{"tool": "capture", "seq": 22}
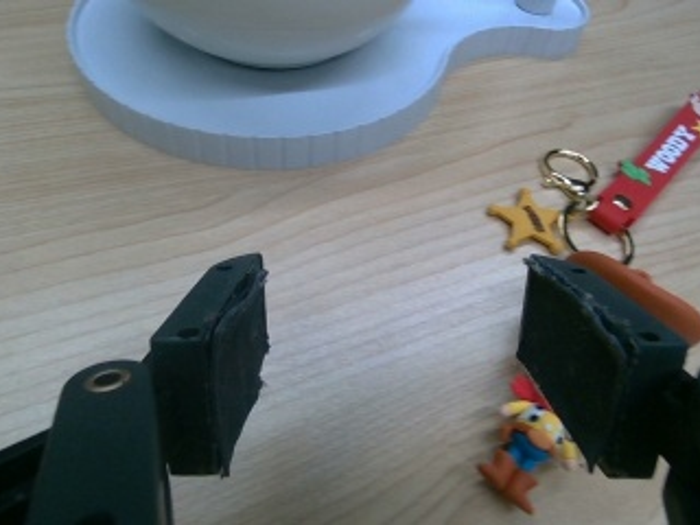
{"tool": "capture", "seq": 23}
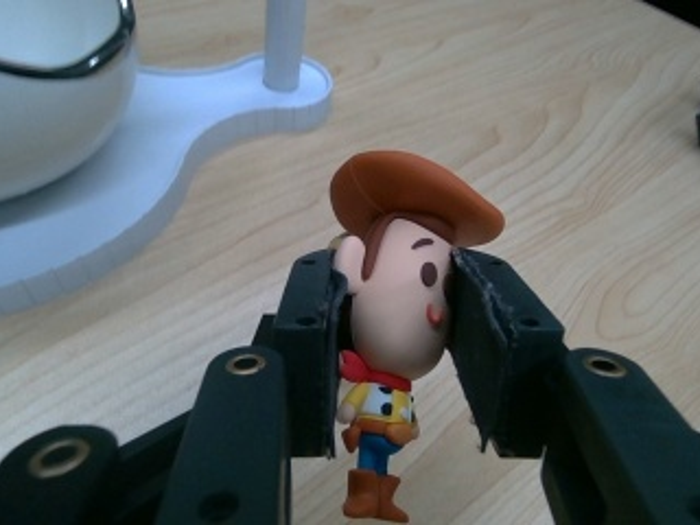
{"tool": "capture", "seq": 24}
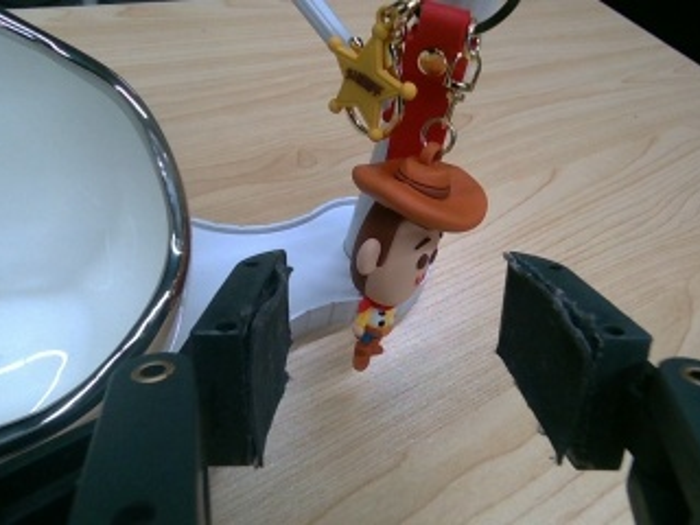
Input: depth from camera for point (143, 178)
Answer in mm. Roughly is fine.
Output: Around 135mm
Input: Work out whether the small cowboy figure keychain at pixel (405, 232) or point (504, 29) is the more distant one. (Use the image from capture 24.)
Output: Point (504, 29)
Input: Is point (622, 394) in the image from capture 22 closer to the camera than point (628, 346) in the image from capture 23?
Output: Yes
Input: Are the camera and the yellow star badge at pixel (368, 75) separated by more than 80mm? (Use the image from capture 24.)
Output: Yes
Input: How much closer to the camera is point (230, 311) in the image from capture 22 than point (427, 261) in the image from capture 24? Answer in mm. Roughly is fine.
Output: 61mm
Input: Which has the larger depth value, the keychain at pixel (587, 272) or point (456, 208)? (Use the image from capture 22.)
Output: Point (456, 208)
